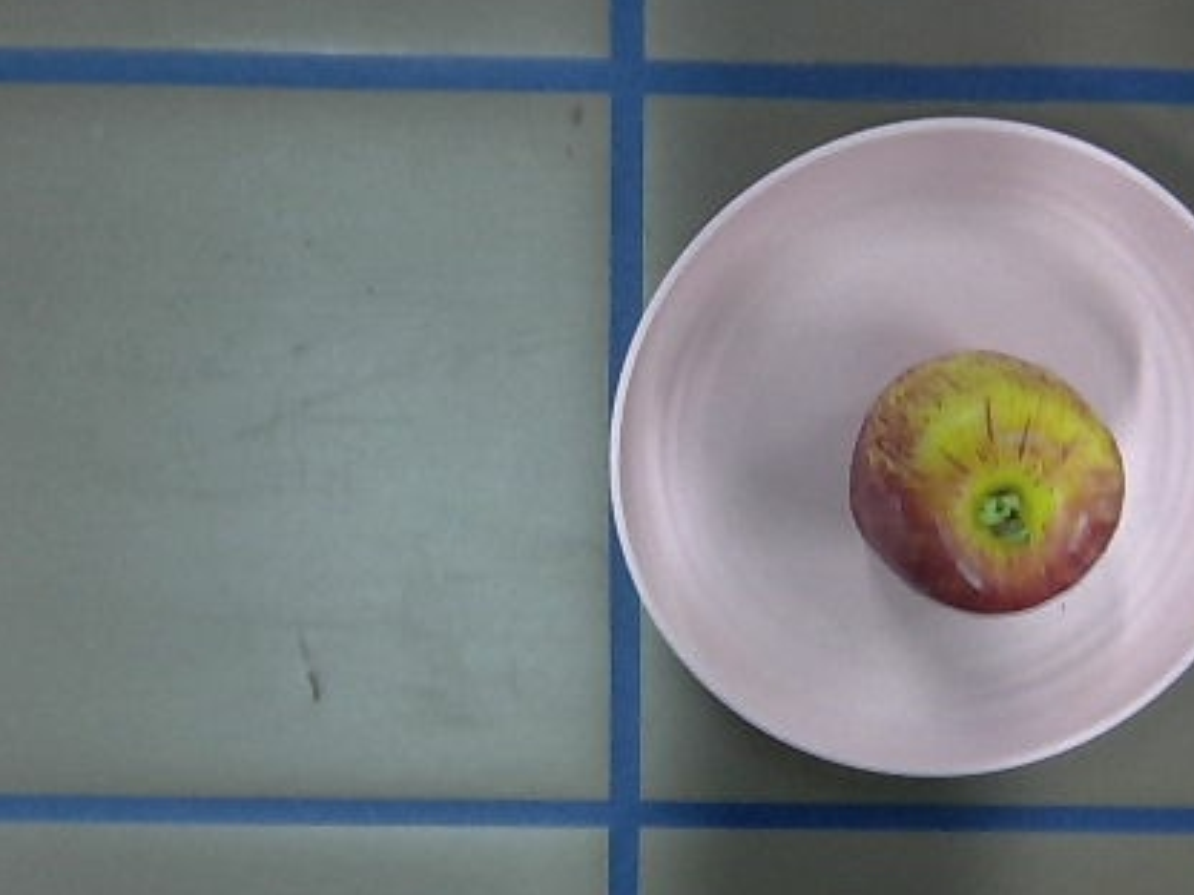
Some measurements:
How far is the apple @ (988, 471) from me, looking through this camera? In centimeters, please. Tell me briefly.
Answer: About 34.2 centimeters.
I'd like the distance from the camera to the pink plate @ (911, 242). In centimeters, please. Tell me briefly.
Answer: Depth: 39.6 centimeters.
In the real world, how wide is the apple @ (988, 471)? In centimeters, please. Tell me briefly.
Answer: Close to 7.3 centimeters.
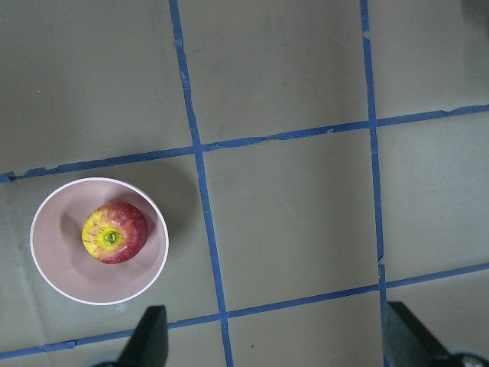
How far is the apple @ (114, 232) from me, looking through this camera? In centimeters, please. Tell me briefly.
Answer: About 40.3 centimeters.
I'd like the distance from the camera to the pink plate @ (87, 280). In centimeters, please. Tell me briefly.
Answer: Depth: 43.0 centimeters.
